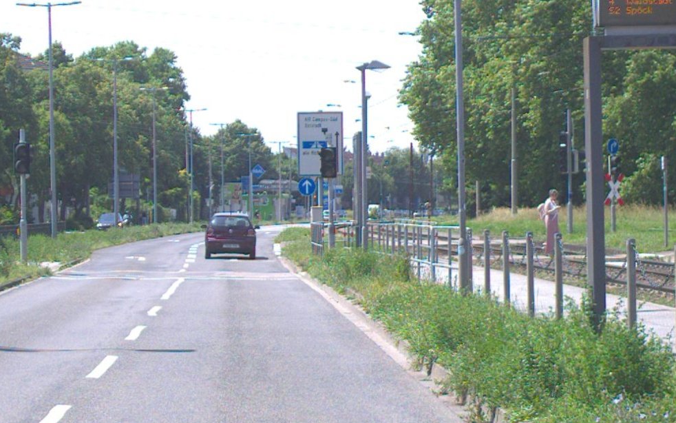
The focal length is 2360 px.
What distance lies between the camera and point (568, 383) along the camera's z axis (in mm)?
15871

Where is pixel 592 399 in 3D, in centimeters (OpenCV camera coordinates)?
(161, 118, 1494)

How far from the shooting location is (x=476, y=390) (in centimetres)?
1870

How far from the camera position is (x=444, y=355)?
74.4 ft

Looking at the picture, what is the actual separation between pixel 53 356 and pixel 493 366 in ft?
26.8

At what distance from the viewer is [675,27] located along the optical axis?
19.7 m

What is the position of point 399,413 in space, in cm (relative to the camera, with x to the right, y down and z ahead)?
(48, 157, 1850)

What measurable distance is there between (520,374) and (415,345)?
9.47 m

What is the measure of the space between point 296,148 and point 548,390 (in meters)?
61.7

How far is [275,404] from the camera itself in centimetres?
1938

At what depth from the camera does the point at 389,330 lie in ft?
101

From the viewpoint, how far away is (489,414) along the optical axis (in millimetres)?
16769

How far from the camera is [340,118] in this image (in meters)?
77.3

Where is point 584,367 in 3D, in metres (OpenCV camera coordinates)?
(1.71, 1.07, 16.34)

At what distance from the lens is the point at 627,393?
14571mm
